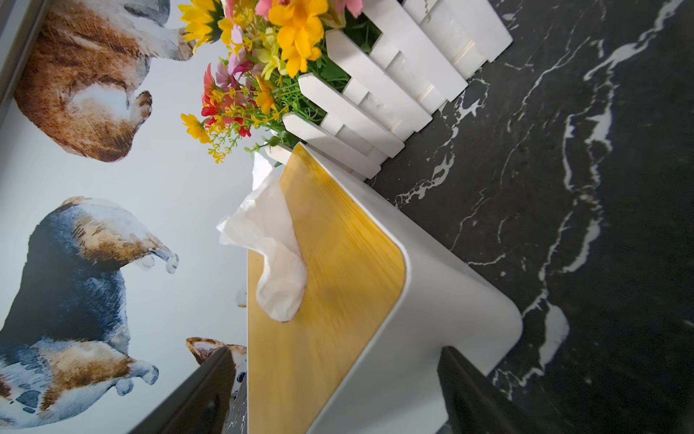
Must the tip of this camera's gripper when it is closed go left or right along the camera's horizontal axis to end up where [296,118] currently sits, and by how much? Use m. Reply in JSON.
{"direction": "left", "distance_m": 0.039}

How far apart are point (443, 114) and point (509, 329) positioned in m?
0.178

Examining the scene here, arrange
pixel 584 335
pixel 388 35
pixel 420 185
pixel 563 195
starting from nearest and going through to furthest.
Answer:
pixel 584 335 → pixel 563 195 → pixel 388 35 → pixel 420 185

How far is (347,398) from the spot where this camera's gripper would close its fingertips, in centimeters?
1.2

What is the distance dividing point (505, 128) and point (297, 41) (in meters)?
0.152

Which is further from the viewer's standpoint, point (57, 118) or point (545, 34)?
point (57, 118)

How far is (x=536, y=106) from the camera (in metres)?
0.158

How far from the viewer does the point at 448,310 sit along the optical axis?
0.090m

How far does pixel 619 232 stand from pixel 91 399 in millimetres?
654

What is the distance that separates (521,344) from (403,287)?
0.311 ft

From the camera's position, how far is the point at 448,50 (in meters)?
0.198

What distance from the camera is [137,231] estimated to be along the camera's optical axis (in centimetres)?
38.1

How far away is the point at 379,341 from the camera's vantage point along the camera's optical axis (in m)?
0.080

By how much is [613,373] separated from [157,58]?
0.544 metres

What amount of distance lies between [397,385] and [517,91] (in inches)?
7.69

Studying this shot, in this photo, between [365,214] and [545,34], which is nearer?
[365,214]

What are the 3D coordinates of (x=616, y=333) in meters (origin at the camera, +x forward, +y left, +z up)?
(0.100, -0.115, -0.043)

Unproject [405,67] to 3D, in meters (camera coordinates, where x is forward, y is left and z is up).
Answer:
(0.207, -0.059, 0.121)

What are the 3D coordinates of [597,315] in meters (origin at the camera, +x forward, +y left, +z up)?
(0.105, -0.114, -0.039)

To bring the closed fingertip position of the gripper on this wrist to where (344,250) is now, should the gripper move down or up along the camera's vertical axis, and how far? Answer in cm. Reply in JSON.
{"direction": "up", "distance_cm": 3.8}

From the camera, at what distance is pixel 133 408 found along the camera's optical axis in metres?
0.421

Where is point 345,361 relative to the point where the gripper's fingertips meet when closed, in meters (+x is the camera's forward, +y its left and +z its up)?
(-0.009, -0.003, 0.004)

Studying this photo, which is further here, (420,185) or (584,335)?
(420,185)

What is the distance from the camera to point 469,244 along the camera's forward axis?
164 mm

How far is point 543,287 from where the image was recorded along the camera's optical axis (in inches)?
4.88

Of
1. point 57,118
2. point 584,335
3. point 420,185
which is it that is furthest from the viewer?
point 57,118

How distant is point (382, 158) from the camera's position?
0.889 ft
